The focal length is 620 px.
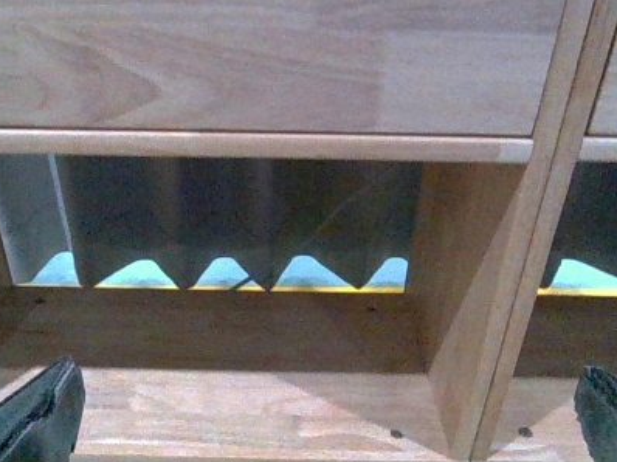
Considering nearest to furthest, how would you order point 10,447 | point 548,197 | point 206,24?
1. point 10,447
2. point 206,24
3. point 548,197

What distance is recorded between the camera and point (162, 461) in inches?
24.78

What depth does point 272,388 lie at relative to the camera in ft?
2.375

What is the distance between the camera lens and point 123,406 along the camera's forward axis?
687 millimetres

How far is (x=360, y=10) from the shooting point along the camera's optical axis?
1.273 ft

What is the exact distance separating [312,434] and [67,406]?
1.986 ft

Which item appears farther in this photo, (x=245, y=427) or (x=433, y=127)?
(x=245, y=427)

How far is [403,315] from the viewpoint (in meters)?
0.844

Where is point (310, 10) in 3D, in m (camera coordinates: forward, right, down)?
(0.386, 0.001, -0.136)

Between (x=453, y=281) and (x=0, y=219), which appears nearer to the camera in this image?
(x=453, y=281)

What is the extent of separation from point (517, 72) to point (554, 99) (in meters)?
0.034

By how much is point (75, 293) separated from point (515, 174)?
0.651 m

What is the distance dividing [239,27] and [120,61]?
0.265 feet

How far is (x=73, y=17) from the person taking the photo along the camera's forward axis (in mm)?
382

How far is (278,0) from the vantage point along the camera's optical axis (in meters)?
0.383

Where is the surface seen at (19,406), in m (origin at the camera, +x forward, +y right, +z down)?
(0.082, -0.040, 0.024)

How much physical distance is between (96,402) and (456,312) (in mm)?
412

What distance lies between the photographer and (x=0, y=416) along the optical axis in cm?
8.0

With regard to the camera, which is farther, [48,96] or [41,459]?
[48,96]

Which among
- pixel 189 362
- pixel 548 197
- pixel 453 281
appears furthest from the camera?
pixel 189 362

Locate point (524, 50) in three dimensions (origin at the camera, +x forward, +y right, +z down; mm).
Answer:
(408, 138, -115)

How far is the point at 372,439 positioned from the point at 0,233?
549mm

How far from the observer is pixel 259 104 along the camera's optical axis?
16.35 inches
